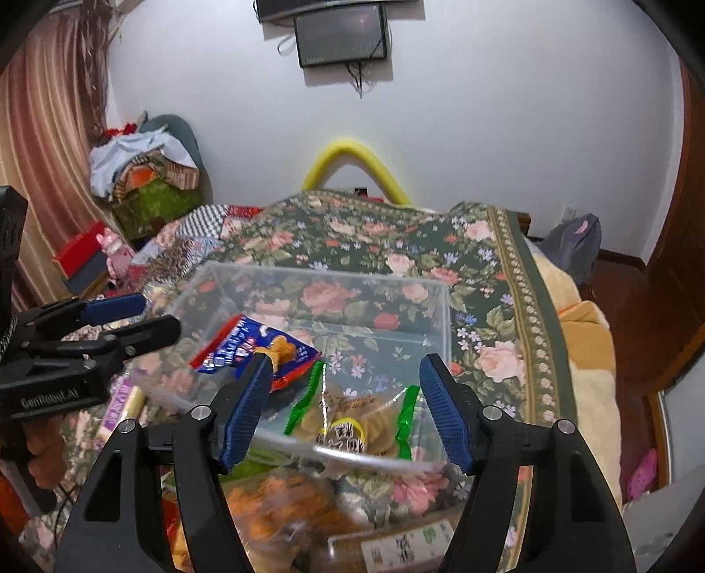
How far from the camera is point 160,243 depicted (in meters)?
0.925

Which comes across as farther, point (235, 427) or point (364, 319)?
point (364, 319)

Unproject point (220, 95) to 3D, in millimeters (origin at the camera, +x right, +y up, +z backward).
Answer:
(-676, 1070, -1083)

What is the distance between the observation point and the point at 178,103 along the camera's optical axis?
111.7 cm

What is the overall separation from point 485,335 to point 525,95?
1274 millimetres

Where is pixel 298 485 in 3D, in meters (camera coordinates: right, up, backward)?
(-0.030, -0.128, -0.145)

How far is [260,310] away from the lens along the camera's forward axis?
0.317 meters

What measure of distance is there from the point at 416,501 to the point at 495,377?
0.140 meters

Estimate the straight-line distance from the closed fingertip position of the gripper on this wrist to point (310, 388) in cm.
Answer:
9.8

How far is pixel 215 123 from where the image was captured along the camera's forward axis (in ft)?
3.954

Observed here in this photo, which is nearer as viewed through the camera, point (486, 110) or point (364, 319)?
point (364, 319)

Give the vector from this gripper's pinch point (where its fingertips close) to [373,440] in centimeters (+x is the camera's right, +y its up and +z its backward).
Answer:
(1.9, -6.3, -3.5)

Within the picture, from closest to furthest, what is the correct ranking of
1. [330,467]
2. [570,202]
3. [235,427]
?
[235,427] → [330,467] → [570,202]

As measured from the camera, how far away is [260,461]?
0.160m

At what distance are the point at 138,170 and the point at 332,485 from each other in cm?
158.9

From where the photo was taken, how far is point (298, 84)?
1018mm

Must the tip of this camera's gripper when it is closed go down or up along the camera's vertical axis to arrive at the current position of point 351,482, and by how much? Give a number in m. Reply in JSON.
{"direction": "down", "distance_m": 0.113}

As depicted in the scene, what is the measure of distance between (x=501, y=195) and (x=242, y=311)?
54.33 inches

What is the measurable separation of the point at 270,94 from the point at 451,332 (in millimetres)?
1387

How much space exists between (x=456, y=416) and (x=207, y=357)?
213 millimetres

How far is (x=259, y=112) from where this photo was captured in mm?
1143

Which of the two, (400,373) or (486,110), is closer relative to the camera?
(400,373)

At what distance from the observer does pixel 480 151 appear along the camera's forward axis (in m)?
1.062

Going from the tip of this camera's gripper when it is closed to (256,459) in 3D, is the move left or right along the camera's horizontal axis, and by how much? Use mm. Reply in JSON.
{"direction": "left", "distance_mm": 64}

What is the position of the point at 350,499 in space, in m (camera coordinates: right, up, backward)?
(0.004, -0.157, -0.164)

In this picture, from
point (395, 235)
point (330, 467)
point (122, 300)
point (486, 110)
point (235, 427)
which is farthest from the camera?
point (486, 110)

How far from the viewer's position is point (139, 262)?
32.11 inches
